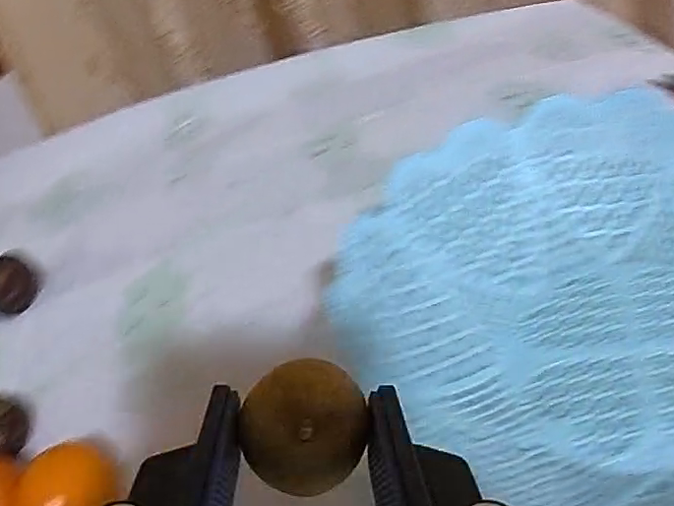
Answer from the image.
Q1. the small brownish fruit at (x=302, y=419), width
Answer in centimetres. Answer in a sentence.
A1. The width of the small brownish fruit at (x=302, y=419) is 2.6 cm.

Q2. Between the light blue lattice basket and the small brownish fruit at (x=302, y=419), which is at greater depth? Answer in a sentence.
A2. Of the light blue lattice basket and the small brownish fruit at (x=302, y=419), the one sitting further away is the light blue lattice basket.

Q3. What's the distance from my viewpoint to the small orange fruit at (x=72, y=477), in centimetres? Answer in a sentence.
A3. The small orange fruit at (x=72, y=477) has a depth from the camera of 19.7 cm.

